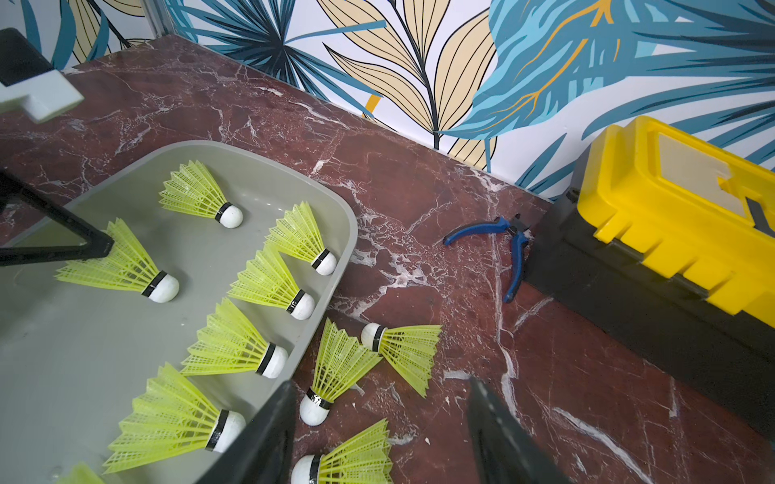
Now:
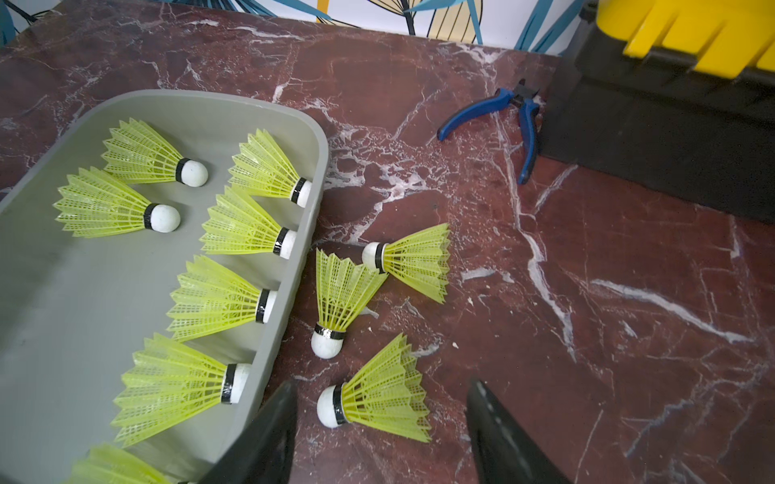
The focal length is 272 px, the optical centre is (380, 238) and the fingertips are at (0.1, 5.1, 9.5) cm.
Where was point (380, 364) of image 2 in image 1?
[362, 445]
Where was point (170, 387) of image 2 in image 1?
[168, 421]
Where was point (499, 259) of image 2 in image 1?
[477, 367]
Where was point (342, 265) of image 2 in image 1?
[349, 342]
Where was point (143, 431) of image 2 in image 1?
[130, 460]
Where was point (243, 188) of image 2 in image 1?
[276, 246]
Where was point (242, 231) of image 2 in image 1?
[268, 286]
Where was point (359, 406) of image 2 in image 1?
[335, 482]
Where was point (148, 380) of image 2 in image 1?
[153, 409]
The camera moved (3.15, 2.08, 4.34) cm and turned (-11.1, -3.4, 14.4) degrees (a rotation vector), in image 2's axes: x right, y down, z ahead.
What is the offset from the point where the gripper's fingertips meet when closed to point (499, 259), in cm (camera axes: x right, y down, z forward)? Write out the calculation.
In image 1: (477, 367)
Lens distortion: small, but non-square pixels can throw off triangulation
Depth by eye ≈ 26.8 cm
Right of the camera ≈ 11.7 cm
Down from the camera ≈ 1.9 cm
Offset = (right, down, depth) - fingertips = (11.7, 1.9, 26.8) - (0.1, 5.1, 9.5) = (11.6, -3.2, 17.3) cm
Between the fingers? no
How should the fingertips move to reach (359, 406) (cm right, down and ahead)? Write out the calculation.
In image 1: (335, 482)
Lens distortion: small, but non-square pixels can throw off triangulation
Depth by eye ≈ 19.2 cm
Right of the camera ≈ -1.5 cm
Down from the camera ≈ 11.0 cm
Offset = (right, down, depth) - fingertips = (-1.5, 11.0, 19.2) - (0.1, 5.1, 9.5) = (-1.6, 5.9, 9.7) cm
Between the fingers? no
